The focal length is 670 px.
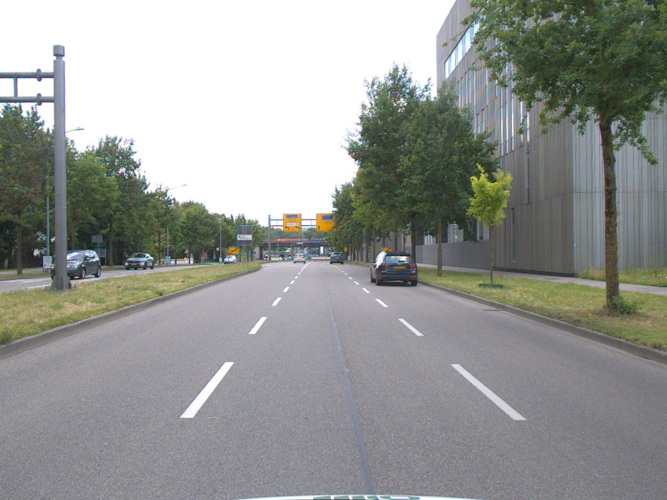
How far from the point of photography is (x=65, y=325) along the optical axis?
11.5 m

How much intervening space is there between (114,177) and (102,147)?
4.64 m

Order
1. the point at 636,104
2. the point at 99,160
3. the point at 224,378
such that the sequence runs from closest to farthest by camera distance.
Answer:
the point at 224,378 < the point at 636,104 < the point at 99,160

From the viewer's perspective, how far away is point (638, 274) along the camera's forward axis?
30176 millimetres

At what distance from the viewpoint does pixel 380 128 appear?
4168 cm

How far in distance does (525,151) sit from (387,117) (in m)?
8.85

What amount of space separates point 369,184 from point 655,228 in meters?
17.3

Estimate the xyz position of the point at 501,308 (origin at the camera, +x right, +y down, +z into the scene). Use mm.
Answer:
(4382, 1453, 17607)

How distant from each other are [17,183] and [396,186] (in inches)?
985

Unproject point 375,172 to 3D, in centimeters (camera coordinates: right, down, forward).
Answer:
(258, -451, 4131)

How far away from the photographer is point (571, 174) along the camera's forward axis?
1363 inches

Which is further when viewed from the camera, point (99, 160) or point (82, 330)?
point (99, 160)

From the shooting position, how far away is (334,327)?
1297 centimetres

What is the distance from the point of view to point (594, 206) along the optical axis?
34349 millimetres

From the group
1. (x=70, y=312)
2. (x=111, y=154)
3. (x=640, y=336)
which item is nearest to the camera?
(x=640, y=336)

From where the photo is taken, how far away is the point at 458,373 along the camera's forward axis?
8.29m

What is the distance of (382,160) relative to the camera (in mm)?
44984

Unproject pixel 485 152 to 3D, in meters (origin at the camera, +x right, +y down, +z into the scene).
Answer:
(10.19, -6.25, 45.28)

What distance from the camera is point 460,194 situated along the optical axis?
34.3 m

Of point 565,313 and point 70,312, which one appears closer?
point 70,312

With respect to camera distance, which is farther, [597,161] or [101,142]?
[101,142]

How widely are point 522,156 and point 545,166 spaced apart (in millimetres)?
4318

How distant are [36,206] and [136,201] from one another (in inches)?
707
